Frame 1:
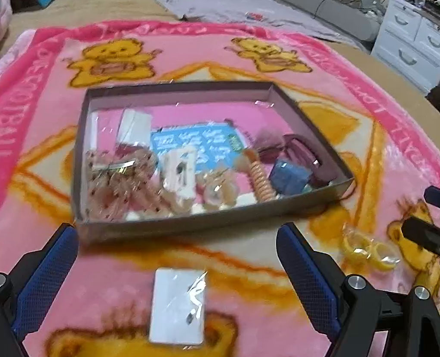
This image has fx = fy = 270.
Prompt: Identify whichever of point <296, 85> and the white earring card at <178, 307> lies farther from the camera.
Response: Point <296, 85>, I'd say.

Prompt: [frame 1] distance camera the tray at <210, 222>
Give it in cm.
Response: Estimated at 23.7 cm.

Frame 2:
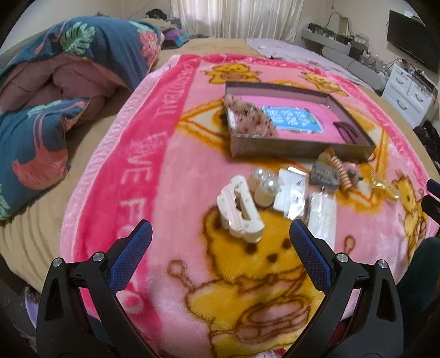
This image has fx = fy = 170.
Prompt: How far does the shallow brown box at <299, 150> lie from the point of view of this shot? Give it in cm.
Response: Maybe 23.5 cm.

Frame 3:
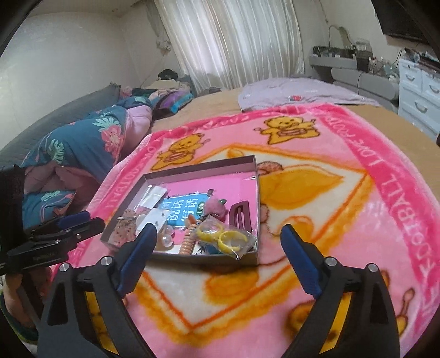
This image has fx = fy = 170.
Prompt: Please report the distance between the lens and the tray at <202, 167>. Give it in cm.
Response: It's roughly 39.4 cm from the lens.

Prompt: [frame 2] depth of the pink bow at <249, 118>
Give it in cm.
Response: 23.3 cm, roughly.

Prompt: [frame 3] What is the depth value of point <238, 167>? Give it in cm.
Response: About 37.3 cm.

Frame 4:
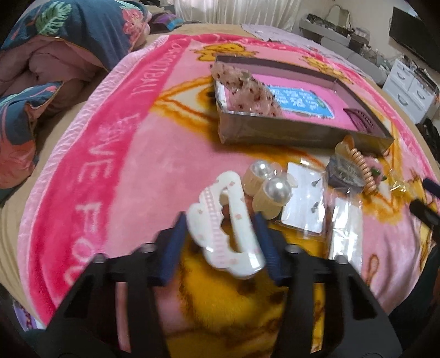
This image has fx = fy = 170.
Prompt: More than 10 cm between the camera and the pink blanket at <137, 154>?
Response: yes

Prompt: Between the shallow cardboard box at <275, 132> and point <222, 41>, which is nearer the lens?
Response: The shallow cardboard box at <275, 132> is closer to the camera.

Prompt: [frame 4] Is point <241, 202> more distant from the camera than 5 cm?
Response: yes

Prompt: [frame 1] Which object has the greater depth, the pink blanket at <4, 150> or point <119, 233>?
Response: Looks like the pink blanket at <4, 150>.

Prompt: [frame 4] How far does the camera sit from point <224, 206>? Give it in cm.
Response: It's about 11.9 cm away.

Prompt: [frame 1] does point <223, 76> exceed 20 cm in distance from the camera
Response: yes

